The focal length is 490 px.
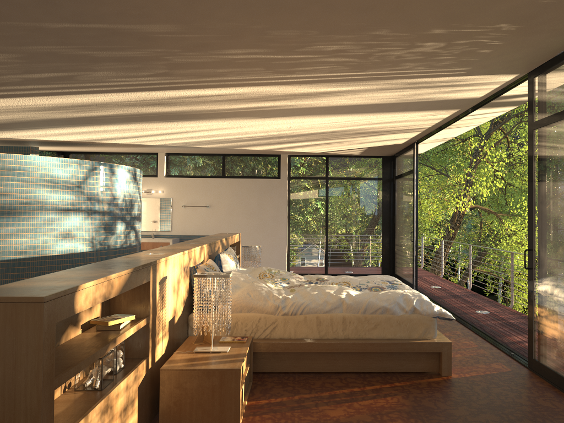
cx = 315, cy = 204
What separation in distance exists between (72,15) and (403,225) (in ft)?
25.0

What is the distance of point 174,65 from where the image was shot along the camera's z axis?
2624 millimetres

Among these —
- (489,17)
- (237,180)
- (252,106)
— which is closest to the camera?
(489,17)

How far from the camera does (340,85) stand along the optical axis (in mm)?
3581

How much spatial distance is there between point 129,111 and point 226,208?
639 cm

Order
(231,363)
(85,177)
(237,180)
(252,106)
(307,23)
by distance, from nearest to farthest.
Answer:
(307,23) → (231,363) → (252,106) → (85,177) → (237,180)

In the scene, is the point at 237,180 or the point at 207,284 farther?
the point at 237,180

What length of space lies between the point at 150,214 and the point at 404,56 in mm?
7741

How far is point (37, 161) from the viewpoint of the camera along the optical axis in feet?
13.1

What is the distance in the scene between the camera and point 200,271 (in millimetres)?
3974

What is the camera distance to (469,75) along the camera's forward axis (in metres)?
3.89

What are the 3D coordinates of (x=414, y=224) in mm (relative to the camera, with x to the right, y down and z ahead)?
(1639, 346, 8110)

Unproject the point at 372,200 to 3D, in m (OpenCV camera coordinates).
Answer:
(1.15, -0.07, 10.00)

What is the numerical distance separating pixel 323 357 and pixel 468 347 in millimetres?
1629

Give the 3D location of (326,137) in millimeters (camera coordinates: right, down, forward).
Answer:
(130, -838, 6109)

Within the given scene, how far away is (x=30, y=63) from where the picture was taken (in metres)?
2.30

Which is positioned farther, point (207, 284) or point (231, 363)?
point (207, 284)

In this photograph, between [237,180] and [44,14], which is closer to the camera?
[44,14]

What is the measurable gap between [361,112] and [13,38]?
3262mm

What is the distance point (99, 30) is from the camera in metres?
2.05

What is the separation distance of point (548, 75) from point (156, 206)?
7.82 meters

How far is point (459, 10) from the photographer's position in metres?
2.44

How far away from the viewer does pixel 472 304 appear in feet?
22.7
